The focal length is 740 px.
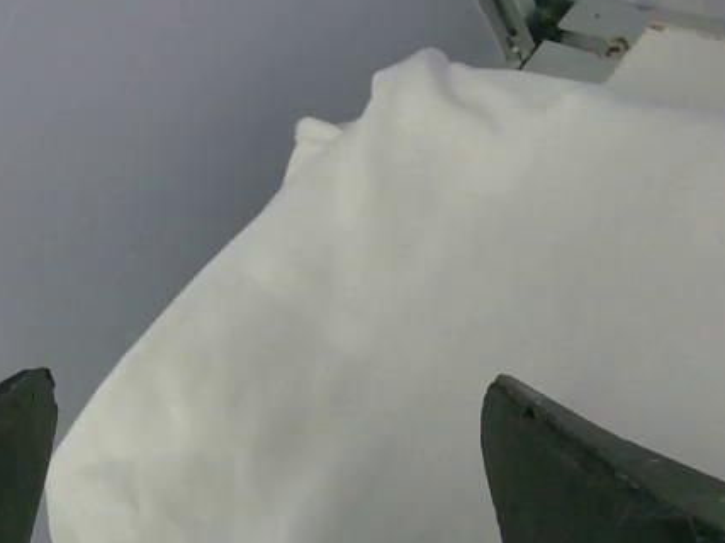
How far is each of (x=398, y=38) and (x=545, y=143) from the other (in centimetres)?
14.9

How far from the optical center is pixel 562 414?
121mm

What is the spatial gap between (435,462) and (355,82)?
0.21 metres

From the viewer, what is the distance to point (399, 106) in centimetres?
26.6

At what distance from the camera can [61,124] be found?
275 mm

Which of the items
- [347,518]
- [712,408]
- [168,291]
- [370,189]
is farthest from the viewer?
[168,291]

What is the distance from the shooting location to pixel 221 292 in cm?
24.7

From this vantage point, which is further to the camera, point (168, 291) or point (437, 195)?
point (168, 291)

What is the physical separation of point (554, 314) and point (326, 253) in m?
0.08

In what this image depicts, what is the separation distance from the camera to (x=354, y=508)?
0.21 m

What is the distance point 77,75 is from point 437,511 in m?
0.20

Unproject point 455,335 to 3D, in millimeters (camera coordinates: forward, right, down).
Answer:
(223, 27, 19)

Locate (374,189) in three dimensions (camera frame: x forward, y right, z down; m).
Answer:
(0.258, 0.003, -0.028)

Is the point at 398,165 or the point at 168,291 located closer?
the point at 398,165

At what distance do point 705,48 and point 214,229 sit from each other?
22.2 cm

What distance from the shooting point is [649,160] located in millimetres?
223

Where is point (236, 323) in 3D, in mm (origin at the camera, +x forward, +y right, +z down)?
(240, -42, 17)

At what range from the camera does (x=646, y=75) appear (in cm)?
33.0

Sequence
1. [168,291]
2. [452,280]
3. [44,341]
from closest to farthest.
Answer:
1. [452,280]
2. [44,341]
3. [168,291]

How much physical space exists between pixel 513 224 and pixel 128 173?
163mm

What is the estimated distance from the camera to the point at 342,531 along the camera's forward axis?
0.676ft

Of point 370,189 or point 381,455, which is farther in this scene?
point 370,189

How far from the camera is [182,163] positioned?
0.32 metres
